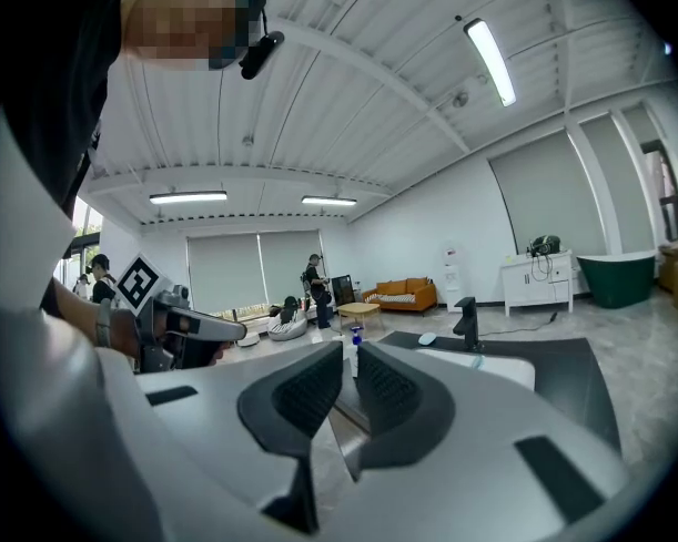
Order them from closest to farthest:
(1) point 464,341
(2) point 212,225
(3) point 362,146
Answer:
(1) point 464,341
(3) point 362,146
(2) point 212,225

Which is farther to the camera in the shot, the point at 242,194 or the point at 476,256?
the point at 242,194

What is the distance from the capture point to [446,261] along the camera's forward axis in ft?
8.814

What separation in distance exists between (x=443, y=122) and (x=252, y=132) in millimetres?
2373

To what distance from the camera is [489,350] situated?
40.9cm

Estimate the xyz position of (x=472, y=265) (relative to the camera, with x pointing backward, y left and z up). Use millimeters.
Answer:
(-2517, -2404, 76)

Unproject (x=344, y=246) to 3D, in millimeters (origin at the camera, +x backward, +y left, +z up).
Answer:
(-5194, -172, 767)

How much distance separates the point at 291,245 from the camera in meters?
4.546

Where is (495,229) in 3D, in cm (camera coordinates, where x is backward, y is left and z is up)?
(-209.7, -262.0, 66.5)

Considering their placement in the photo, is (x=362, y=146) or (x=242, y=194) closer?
(x=362, y=146)

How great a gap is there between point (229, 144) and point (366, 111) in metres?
1.749

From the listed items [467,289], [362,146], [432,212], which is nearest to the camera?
[362,146]

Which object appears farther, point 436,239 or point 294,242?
point 294,242

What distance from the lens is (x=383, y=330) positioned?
270.7 cm

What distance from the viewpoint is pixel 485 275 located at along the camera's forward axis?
2.333 m

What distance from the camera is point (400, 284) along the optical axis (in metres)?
3.695

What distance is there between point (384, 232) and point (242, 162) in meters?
3.420

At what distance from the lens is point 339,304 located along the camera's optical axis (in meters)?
4.426

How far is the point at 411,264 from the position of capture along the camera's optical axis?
3.622 metres

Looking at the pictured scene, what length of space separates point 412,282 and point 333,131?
3174 mm

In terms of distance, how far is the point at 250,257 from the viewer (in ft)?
13.193

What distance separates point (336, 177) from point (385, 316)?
9.770 ft

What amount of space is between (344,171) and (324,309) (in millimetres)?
2898
